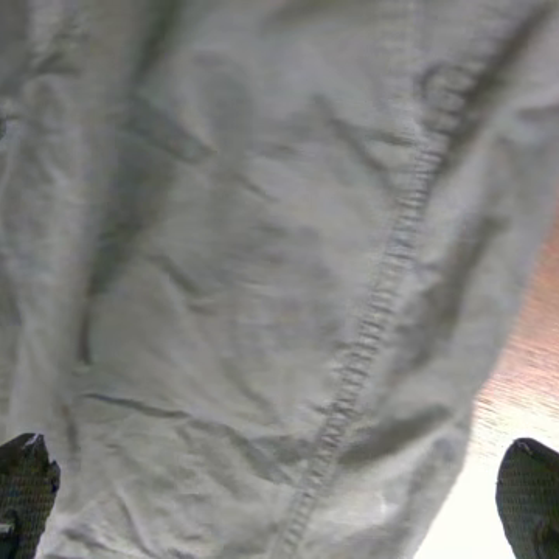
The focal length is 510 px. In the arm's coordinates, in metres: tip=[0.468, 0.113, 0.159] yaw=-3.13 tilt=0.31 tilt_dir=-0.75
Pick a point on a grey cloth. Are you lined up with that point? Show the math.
Grey cloth: pixel (166, 218)
Going straight down, the gripper lands at: (351, 277)
Gap right in the picture ≈ -0.099 m
Gap up in the picture ≈ 0.028 m
Picture right, in the arm's axes = (cos(yaw), sin(yaw)) = (cos(-3.13), sin(-3.13)) = (-1.000, -0.012)
Picture up, in the arm's axes = (-sin(yaw), cos(yaw)) = (0.012, -1.000)
Move = gap right · picture right + gap up · picture up = -0.099 · (-1.000, -0.012) + 0.028 · (0.012, -1.000) = (0.099, -0.027) m
Goal = tip + move = (0.468, 0.113) + (0.099, -0.027) = (0.567, 0.086) m
Distance to move = √(0.099² + (-0.027)²) = 0.103 m
Lined up (within 0.02 m)? 0.103 ≥ 0.02, so no
